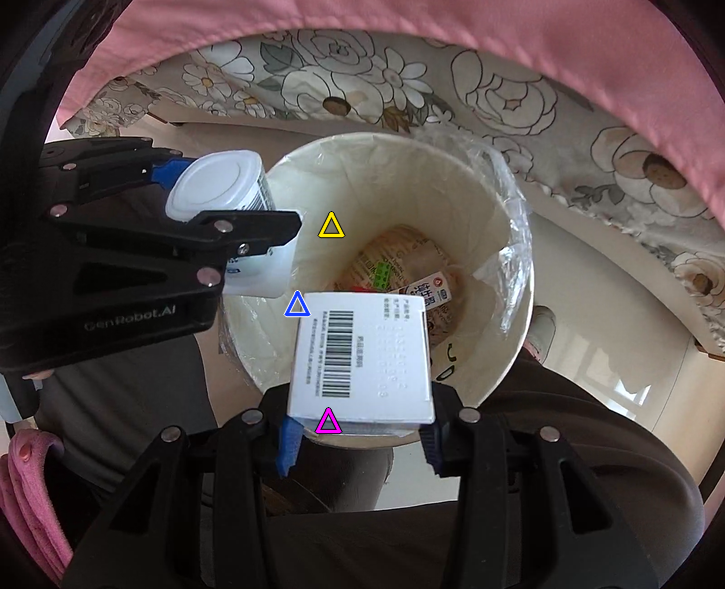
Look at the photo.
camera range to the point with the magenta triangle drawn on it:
7.3cm
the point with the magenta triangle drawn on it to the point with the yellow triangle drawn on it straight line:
30.2cm
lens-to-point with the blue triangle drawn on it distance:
32.6cm
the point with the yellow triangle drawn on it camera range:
34.6cm
